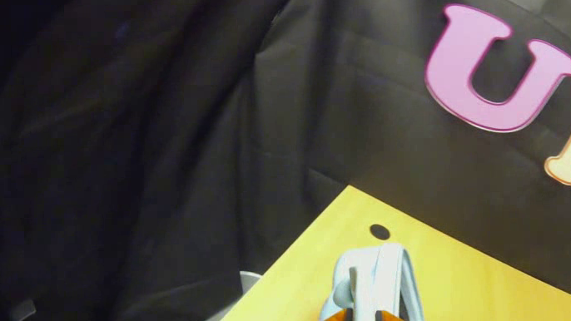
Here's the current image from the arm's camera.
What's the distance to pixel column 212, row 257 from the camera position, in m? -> Roughly 0.801 metres
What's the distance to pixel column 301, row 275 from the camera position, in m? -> Roughly 0.415 metres
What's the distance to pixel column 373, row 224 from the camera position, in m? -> Roughly 0.585 metres
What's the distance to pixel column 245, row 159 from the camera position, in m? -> Roughly 0.810 metres
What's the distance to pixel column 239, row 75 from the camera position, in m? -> Roughly 0.692 metres
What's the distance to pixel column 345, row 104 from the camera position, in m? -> Roughly 0.667 metres
